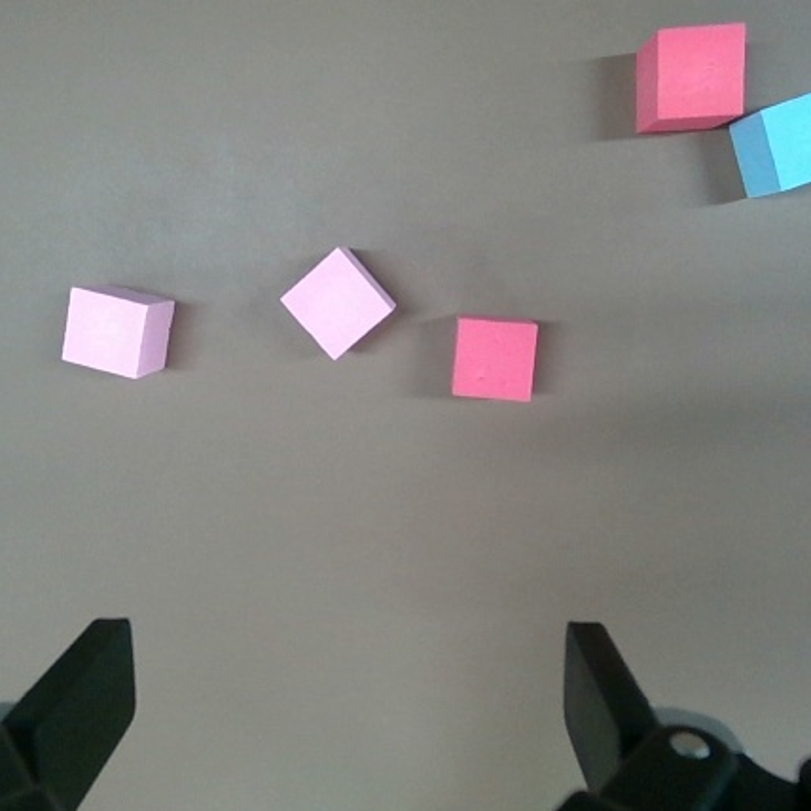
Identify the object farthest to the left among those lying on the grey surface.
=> It is a pale pink or lilac block.
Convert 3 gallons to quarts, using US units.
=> 12 quarts
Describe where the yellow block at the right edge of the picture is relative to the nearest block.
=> That block is blue, not yellow; it's just below and right of a pinkish-red one.
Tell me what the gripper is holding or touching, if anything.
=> The gripper is open and isn't holding anything.
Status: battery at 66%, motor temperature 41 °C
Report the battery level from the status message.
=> 66%
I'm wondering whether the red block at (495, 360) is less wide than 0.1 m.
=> yes
